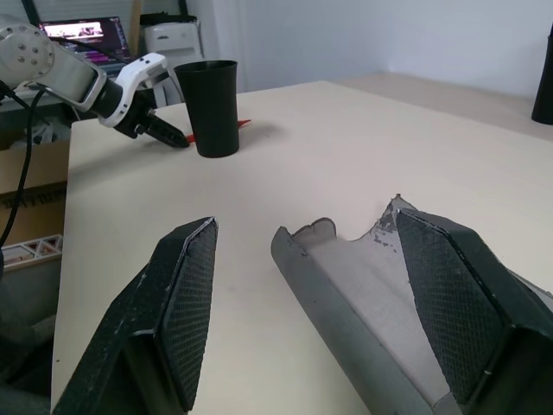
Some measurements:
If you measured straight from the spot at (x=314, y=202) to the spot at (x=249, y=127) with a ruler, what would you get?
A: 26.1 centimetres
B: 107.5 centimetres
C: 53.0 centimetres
A
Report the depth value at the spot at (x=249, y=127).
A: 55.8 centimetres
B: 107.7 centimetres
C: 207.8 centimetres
A
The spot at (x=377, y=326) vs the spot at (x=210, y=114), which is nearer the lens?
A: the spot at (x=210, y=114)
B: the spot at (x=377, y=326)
B
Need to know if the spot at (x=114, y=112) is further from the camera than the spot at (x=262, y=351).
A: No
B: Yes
B
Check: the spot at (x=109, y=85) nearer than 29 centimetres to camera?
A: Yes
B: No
B
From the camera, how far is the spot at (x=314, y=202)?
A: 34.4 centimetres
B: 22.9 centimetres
A
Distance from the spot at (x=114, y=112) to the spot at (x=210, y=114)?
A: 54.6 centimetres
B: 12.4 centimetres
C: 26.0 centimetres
B
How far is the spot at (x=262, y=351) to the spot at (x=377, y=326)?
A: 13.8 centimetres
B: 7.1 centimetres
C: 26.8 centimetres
B
